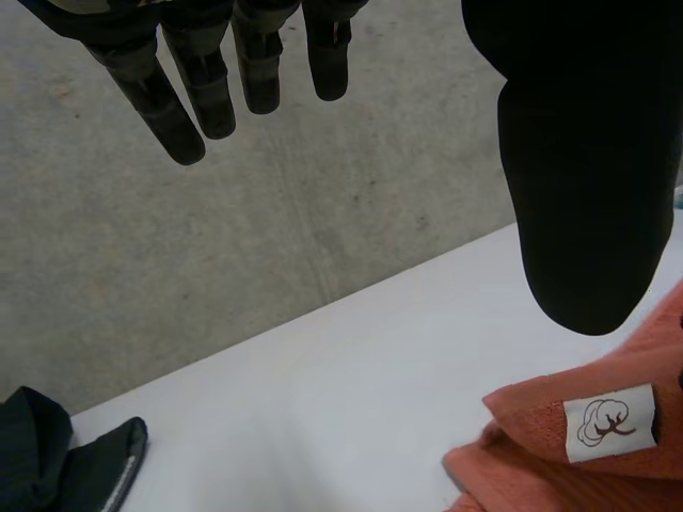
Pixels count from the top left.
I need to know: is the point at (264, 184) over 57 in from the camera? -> nope
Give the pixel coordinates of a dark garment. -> (64, 460)
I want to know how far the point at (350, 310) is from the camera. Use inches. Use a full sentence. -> The camera sees the point at (350, 310) at a depth of 25.5 in.
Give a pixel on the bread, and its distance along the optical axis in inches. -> This photo doesn't show any bread.
